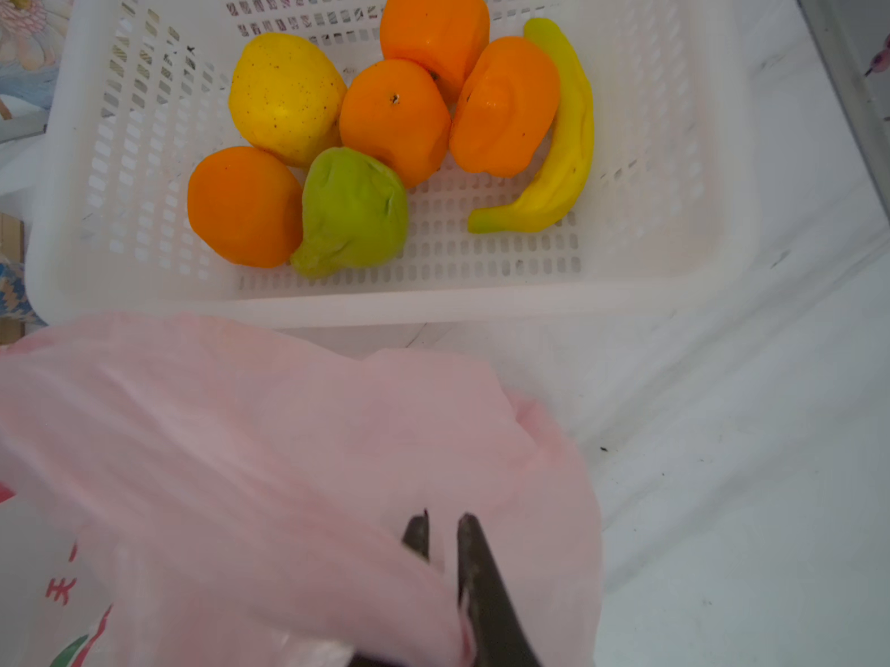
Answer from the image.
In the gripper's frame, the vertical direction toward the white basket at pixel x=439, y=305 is up.
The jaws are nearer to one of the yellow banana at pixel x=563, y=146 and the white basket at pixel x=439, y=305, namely the white basket.
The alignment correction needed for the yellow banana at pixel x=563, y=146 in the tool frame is 7.5 cm to the right and 7.6 cm up.
